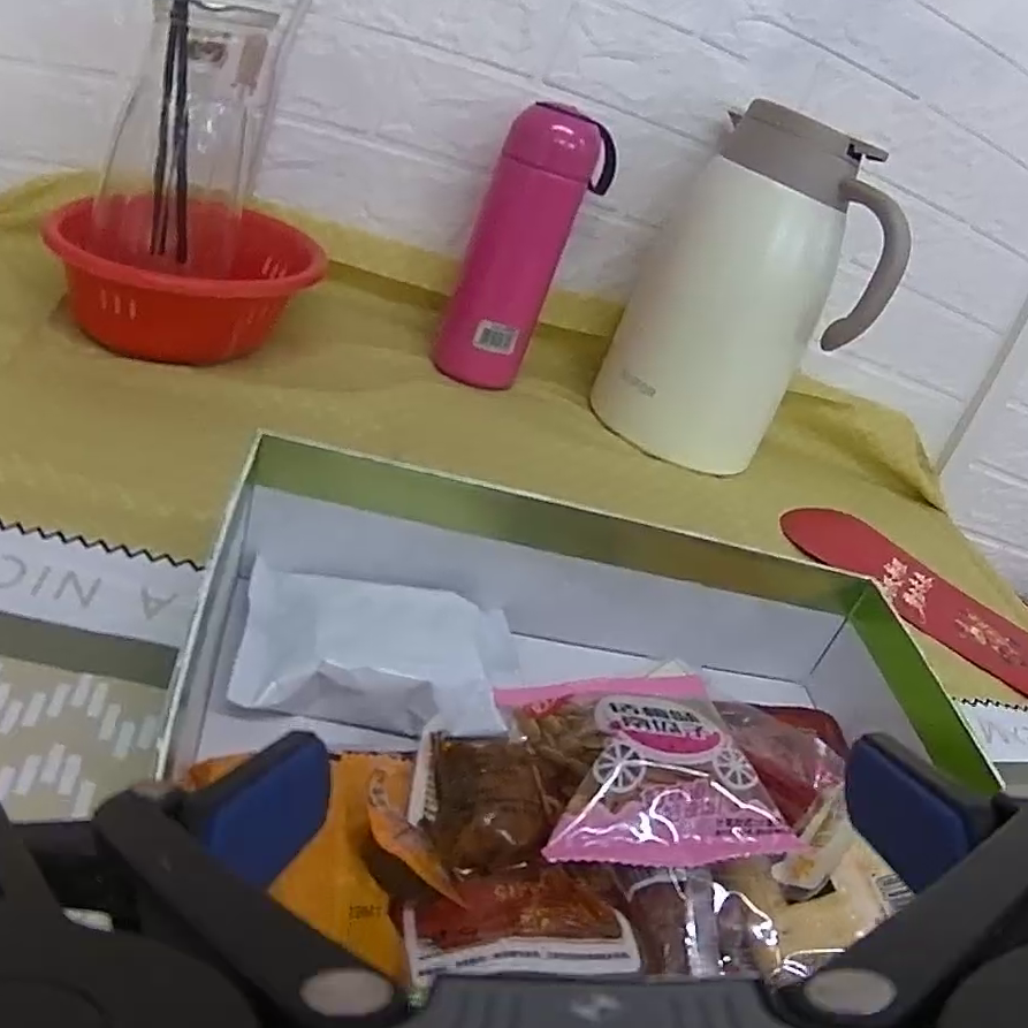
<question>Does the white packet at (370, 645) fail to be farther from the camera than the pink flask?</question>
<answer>Yes.</answer>
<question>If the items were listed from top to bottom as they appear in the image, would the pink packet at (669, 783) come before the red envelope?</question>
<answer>No.</answer>
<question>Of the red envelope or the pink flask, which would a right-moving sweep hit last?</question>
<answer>The red envelope.</answer>
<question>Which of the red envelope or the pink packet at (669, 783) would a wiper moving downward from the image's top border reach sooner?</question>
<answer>The red envelope.</answer>
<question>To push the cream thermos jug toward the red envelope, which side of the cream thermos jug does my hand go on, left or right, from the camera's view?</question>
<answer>Left.</answer>
